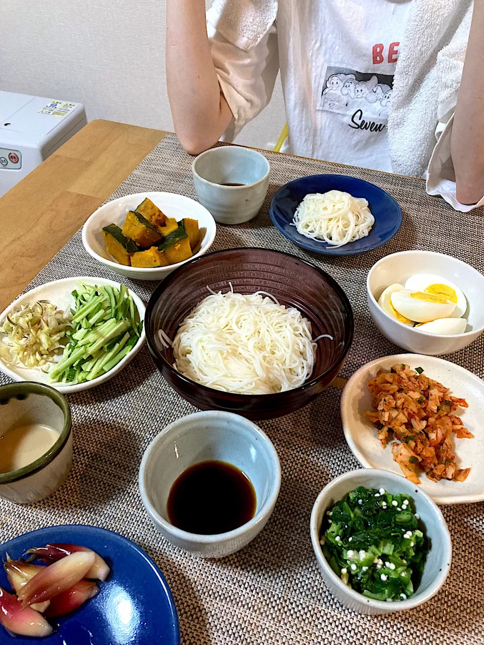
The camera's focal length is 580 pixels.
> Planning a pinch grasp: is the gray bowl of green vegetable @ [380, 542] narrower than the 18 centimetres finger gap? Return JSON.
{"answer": true}
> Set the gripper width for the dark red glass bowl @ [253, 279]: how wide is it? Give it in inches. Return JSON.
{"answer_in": 8.7}
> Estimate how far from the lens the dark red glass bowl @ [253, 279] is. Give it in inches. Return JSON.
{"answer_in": 26.0}
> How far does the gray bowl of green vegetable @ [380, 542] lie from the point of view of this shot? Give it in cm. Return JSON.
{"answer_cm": 47.2}
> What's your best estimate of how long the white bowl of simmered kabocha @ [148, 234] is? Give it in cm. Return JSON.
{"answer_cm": 16.7}
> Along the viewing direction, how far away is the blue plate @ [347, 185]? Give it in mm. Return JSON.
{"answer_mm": 841}
